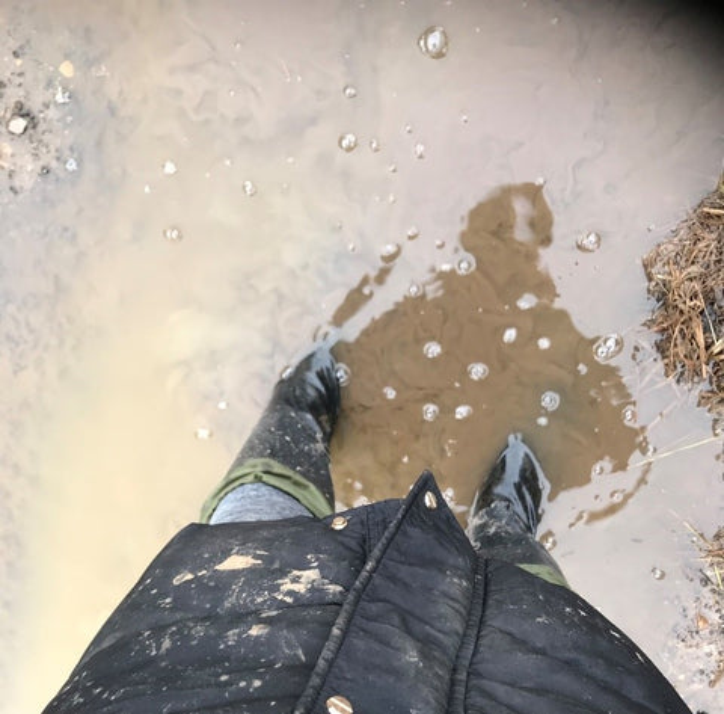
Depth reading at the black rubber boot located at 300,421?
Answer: about 1.59 meters
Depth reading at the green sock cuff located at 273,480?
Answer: about 1.44 meters
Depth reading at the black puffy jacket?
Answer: about 1.07 meters
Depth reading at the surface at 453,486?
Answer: about 1.66 meters
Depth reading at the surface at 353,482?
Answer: about 1.67 meters
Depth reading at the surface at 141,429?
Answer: about 1.66 meters
